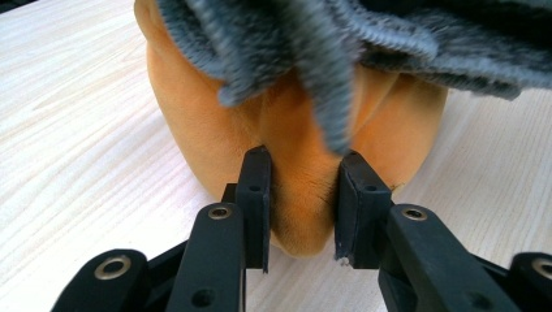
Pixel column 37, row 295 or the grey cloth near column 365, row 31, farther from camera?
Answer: pixel column 37, row 295
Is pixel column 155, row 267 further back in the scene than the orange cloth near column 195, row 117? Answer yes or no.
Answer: no
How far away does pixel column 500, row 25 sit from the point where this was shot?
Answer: 8.8 centimeters
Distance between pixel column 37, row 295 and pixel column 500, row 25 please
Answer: 21.3 centimeters
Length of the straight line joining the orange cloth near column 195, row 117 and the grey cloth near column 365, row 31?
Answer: 6.6 centimeters
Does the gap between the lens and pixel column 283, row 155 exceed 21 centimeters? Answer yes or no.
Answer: no
